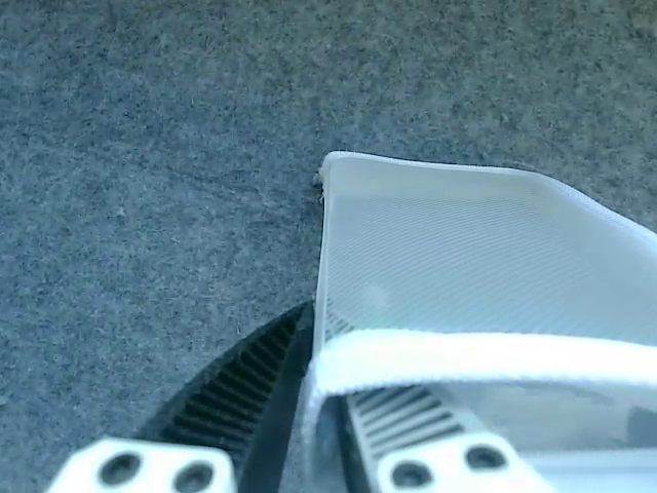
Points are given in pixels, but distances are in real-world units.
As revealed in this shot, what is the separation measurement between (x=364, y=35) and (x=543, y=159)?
0.431 ft

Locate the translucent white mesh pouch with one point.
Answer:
(461, 267)

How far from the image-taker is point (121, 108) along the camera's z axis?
287mm

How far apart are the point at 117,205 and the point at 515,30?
0.264 meters

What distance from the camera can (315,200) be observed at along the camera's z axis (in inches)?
10.98

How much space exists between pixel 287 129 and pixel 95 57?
0.424ft

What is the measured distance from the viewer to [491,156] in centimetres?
27.8

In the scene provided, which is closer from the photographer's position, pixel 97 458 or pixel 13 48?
pixel 97 458

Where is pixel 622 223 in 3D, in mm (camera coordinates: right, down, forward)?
(164, -13, 260)

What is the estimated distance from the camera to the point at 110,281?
0.278 meters

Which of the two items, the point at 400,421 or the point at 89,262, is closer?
the point at 400,421

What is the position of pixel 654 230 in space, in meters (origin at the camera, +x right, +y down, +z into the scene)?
(0.191, -0.010, 0.272)

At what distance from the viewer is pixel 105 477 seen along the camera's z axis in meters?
0.072

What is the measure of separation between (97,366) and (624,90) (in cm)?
35.5

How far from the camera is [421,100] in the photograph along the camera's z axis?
0.925 feet

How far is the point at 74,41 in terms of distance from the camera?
0.957 ft

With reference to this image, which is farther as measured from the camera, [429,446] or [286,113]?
[286,113]

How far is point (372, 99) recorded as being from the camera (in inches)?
11.14
